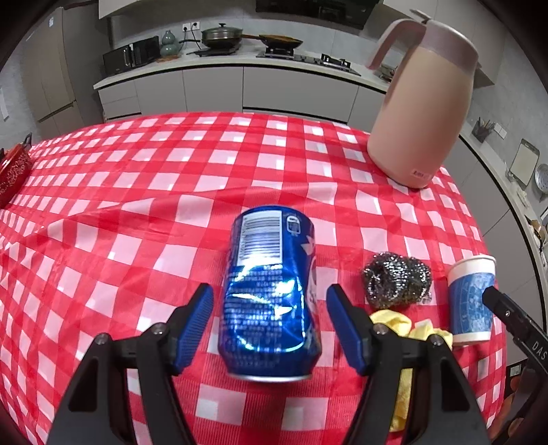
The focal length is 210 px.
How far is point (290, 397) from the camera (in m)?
0.121
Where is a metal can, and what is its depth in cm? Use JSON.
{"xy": [269, 332], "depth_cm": 9.7}
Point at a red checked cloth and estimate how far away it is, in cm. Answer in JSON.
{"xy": [122, 215], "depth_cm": 18.6}
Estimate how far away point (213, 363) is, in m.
0.132
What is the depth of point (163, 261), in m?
0.175
